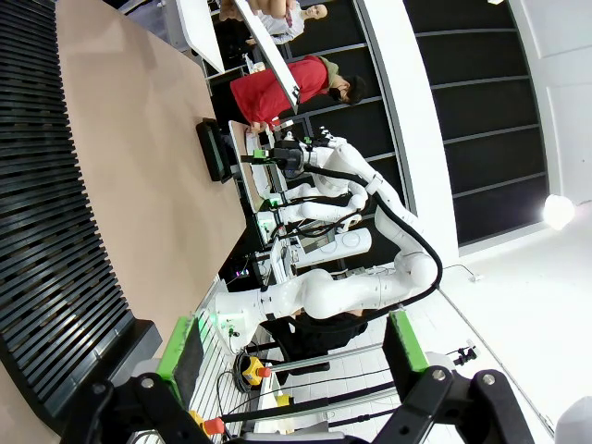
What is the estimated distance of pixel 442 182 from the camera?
4791 mm

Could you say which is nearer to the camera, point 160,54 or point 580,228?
point 160,54

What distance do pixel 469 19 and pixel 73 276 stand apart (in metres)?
5.913

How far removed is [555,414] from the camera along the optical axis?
1.984 metres

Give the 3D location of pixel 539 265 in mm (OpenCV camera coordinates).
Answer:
(3700, 577, 4125)

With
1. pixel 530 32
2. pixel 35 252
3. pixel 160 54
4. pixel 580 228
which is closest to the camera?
pixel 35 252

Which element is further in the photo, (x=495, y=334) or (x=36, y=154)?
(x=495, y=334)

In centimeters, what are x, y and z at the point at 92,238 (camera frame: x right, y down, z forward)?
(-21.7, 1.2, 31.2)

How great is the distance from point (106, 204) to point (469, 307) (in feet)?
14.783

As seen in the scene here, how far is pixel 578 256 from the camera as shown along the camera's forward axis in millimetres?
3807

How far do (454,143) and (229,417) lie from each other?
519.1cm

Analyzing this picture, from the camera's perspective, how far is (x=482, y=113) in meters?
4.611

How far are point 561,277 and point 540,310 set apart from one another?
82.5 centimetres

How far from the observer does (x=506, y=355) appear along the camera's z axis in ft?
9.573

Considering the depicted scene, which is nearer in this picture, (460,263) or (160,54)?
(160,54)

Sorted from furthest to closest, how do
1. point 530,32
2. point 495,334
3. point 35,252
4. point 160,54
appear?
point 530,32, point 495,334, point 160,54, point 35,252

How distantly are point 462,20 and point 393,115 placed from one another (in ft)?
6.807

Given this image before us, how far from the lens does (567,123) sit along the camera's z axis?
3.885m

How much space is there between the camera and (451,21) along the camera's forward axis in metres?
4.159

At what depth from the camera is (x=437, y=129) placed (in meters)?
4.551

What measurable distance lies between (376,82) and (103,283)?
5.069 m

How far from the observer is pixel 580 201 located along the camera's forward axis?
4112mm

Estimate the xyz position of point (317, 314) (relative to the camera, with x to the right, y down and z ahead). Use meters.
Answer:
(0.068, 0.270, 1.007)
